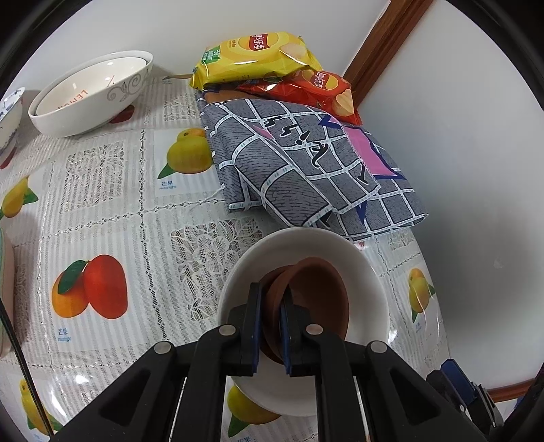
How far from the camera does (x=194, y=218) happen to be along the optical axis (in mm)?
173

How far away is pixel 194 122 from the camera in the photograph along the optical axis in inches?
8.83

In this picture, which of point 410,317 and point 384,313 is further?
point 410,317

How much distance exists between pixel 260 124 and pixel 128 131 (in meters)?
0.160

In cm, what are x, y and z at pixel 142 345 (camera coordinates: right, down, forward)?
(-9.4, 8.1, 11.9)

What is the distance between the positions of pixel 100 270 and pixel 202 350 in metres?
0.130

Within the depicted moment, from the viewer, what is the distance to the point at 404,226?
231 millimetres

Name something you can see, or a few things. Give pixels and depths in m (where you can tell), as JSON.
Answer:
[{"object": "red chip bag", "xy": [323, 88], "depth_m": 0.258}, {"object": "blue-patterned bowl", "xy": [8, 115]}, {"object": "folded grey checked cloth", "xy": [306, 163], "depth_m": 0.204}, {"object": "yellow chip bag", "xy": [255, 54]}]

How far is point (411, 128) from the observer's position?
323 mm

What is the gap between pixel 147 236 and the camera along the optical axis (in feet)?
0.502

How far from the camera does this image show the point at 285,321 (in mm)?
86

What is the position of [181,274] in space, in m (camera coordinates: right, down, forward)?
(-0.068, 0.030, 0.151)

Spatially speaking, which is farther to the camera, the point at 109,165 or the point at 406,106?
the point at 406,106

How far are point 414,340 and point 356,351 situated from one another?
219mm

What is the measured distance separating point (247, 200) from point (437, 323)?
0.322 meters

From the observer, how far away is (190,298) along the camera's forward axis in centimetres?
14.7

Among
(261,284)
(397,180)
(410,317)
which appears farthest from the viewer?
(397,180)

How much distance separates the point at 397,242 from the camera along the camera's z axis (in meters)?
0.252
